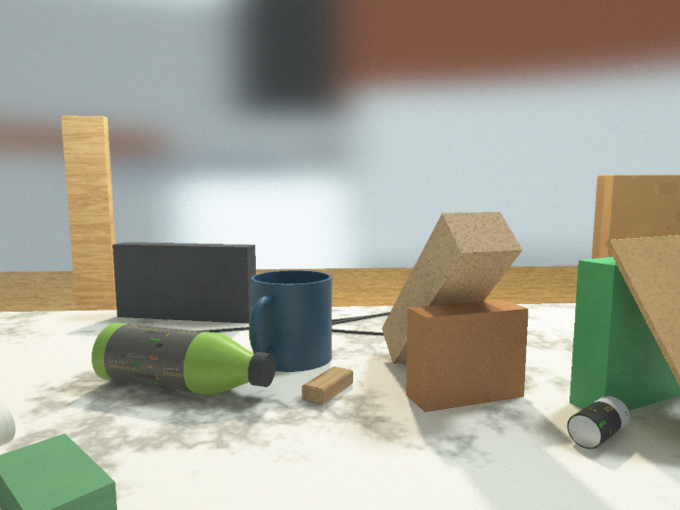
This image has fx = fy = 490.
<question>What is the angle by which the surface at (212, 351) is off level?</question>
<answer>48 degrees.</answer>
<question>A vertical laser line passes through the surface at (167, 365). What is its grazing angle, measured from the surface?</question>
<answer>8 degrees.</answer>
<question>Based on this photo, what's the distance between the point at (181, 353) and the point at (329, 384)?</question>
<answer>13.7cm.</answer>
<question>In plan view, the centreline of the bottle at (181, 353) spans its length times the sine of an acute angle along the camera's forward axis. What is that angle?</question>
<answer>18 degrees.</answer>
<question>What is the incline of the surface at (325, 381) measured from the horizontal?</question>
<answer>2 degrees.</answer>
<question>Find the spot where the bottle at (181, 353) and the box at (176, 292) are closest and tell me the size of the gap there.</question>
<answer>18.9cm.</answer>
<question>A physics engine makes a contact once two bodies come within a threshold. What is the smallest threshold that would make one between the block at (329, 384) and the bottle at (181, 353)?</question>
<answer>2.9cm.</answer>
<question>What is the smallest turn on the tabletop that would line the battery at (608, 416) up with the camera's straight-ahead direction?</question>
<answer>51 degrees.</answer>
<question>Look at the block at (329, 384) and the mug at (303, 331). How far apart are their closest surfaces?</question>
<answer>3.6cm.</answer>
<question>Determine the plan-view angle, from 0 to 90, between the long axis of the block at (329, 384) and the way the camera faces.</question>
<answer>30 degrees.</answer>
